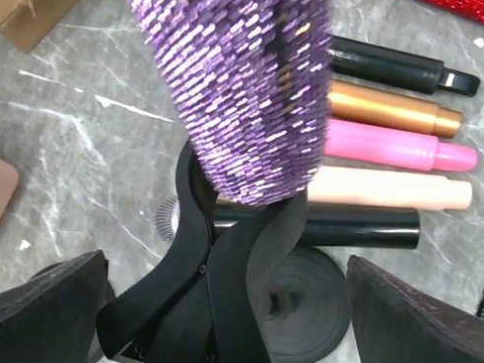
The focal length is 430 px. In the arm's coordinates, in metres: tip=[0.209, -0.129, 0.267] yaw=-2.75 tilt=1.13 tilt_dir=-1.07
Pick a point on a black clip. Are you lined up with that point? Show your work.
Black clip: pixel (178, 325)
Where the gripper would land, going straight down: (225, 264)
Gap right in the picture ≈ -0.007 m
Gap up in the picture ≈ -0.020 m
Picture right, in the arm's axes = (cos(yaw), sin(yaw)) = (cos(-2.75), sin(-2.75)) = (-0.924, -0.382)
Picture up, in the arm's axes = (-sin(yaw), cos(yaw)) = (0.382, -0.924)
Move = gap right * picture right + gap up * picture up = -0.007 * (-0.924, -0.382) + (-0.020) * (0.382, -0.924) = (-0.001, 0.021) m
New position = tip + move = (0.209, -0.129) + (-0.001, 0.021) = (0.208, -0.108) m
Length of the move = sqrt((-0.001)^2 + 0.021^2) = 0.021 m
Lined up (within 0.02 m)? 0.021 >= 0.02, so no
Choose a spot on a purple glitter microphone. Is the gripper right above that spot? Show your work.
Purple glitter microphone: pixel (233, 25)
Where the gripper would land, going straight down: (225, 264)
Gap right in the picture ≈ 0.022 m
Gap up in the picture ≈ 0.033 m
Picture right, in the arm's axes = (cos(yaw), sin(yaw)) = (cos(-2.75), sin(-2.75)) = (-0.924, -0.382)
Picture up, in the arm's axes = (-sin(yaw), cos(yaw)) = (0.382, -0.924)
Move = gap right * picture right + gap up * picture up = 0.022 * (-0.924, -0.382) + 0.033 * (0.382, -0.924) = (-0.008, -0.039) m
New position = tip + move = (0.209, -0.129) + (-0.008, -0.039) = (0.201, -0.168) m
Length of the move = sqrt((-0.008)^2 + (-0.039)^2) = 0.040 m
Lined up (within 0.02 m)? 0.040 >= 0.02, so no
